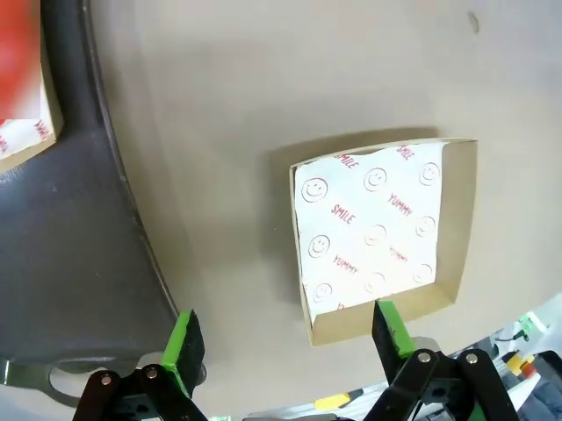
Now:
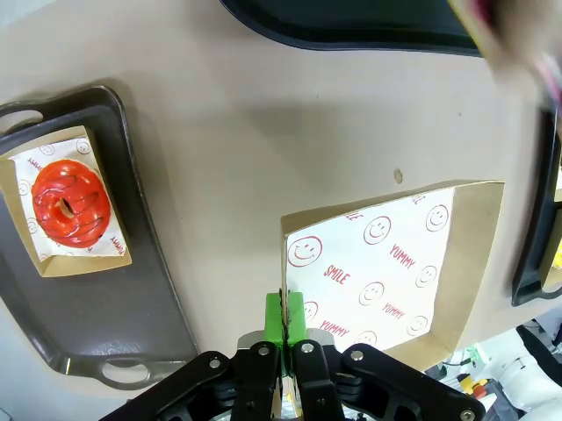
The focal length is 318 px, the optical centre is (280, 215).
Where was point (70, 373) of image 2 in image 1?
[10, 382]
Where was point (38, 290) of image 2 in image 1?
out of view
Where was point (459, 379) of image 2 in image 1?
[505, 358]
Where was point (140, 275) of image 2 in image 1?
[81, 192]
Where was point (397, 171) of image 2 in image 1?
[471, 15]
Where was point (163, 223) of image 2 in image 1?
[120, 82]
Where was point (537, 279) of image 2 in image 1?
out of view
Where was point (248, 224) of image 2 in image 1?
[269, 71]
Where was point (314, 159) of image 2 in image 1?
out of view
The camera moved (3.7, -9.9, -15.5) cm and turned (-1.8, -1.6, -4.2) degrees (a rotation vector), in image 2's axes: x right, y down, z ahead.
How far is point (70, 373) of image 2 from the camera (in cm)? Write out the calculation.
Same point in image 1: (10, 382)
Lens distortion: too large to triangulate
Depth by eye ~ 39.1 cm
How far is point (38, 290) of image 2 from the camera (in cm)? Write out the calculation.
Same point in image 1: out of view, so can't triangulate
Depth by eye ~ 33.7 cm
